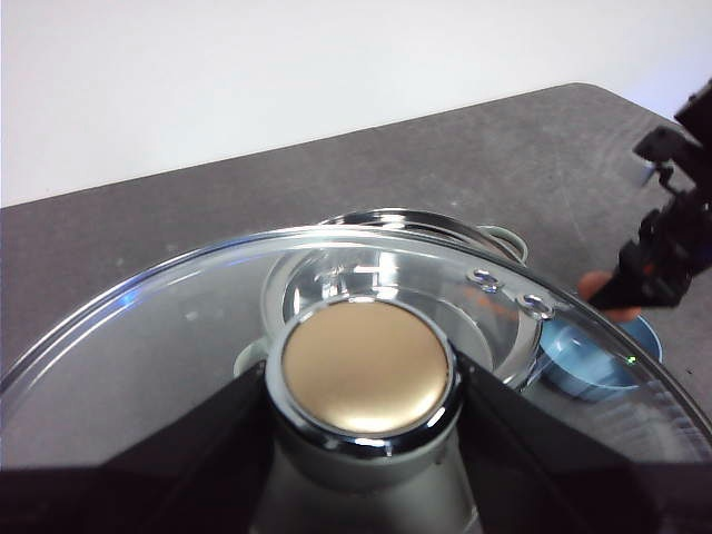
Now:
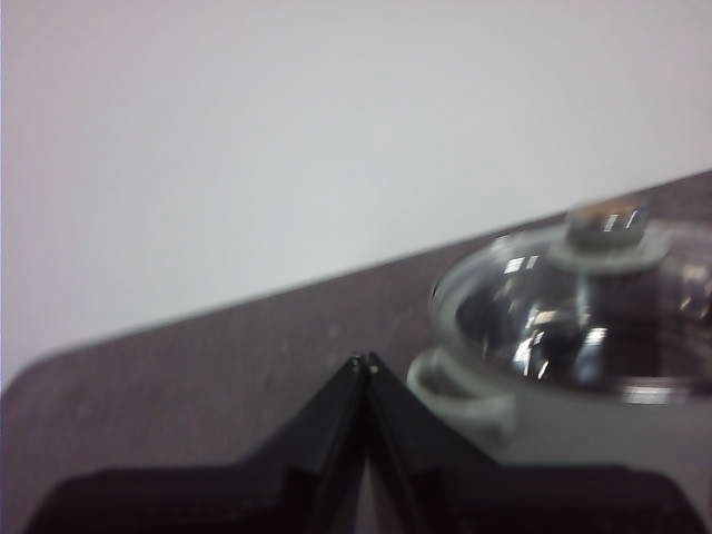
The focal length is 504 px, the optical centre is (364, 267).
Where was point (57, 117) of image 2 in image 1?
out of view
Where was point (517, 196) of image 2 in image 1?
[362, 109]
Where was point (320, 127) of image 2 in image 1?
[154, 21]
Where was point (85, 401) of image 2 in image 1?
out of view
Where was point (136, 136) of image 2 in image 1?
out of view
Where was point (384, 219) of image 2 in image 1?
[228, 125]
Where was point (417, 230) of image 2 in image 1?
[263, 138]
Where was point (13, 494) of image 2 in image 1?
out of view
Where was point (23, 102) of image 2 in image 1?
out of view
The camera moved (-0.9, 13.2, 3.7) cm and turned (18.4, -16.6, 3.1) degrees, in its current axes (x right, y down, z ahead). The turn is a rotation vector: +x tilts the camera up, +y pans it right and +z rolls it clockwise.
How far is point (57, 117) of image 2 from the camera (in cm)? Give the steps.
In image 1: out of view, so can't triangulate
Estimated depth ≈ 65.4 cm
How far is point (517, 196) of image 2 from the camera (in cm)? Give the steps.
In image 1: (362, 109)
Lens distortion: small
Without the rotation = (362, 109) rotated by (-18.4, 16.6, -3.1) degrees = (506, 270)
Parallax in y = 270 − 196 = 74 px
Pixels from centre = 270 − 267 = 3 px
Depth = (focal length × move down − pixels from centre × move ahead) ÷ parallax = (504 × 13.2 − 3 × 3.7) ÷ 74 = (6652.8 − 11.1) ÷ 74 = 6641.7 ÷ 74 = 89.8 cm
